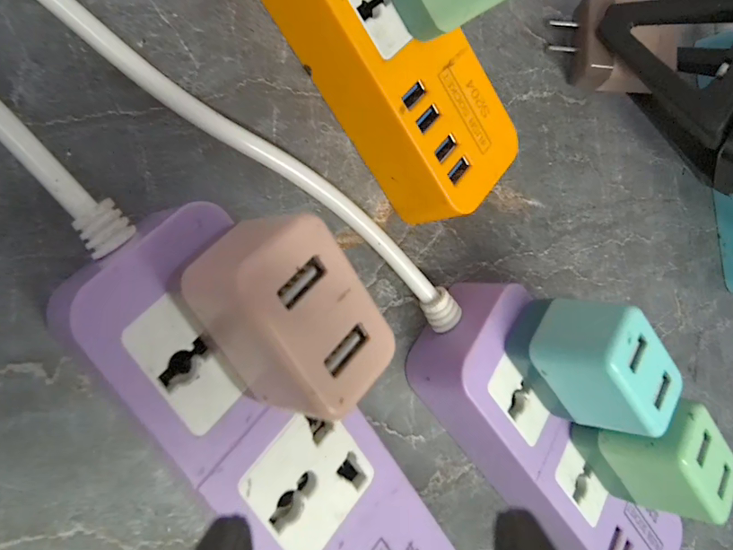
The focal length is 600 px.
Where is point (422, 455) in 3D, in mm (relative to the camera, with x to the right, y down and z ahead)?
(22, 65, 247)

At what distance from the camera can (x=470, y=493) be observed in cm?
26.2

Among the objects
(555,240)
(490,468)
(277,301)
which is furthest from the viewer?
(555,240)

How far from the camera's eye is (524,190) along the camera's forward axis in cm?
28.8

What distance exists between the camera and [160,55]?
0.615 feet

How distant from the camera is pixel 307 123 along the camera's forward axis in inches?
8.61

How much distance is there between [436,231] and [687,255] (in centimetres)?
20.7

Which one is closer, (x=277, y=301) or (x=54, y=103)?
(x=277, y=301)

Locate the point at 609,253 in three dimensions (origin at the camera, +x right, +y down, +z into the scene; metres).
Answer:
(0.130, -0.012, 0.326)

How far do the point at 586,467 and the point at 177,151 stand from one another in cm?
19.7

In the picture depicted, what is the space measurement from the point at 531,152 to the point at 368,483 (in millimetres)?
171

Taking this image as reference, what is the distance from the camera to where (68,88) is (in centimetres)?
17.2

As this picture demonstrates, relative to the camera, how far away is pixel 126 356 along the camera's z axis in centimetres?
15.2

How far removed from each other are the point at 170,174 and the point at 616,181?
0.814 feet

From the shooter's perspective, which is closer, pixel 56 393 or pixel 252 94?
pixel 56 393

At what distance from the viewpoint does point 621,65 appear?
28.7cm

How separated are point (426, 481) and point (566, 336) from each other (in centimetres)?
8.0

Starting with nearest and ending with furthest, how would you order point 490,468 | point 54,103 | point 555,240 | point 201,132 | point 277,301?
point 277,301
point 54,103
point 201,132
point 490,468
point 555,240

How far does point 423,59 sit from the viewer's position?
21.2cm

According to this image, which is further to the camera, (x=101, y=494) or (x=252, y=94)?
(x=252, y=94)

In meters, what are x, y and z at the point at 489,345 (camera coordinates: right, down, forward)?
(0.045, 0.023, 0.227)

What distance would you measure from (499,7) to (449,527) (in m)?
0.219

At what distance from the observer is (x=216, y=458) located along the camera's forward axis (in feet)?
0.544
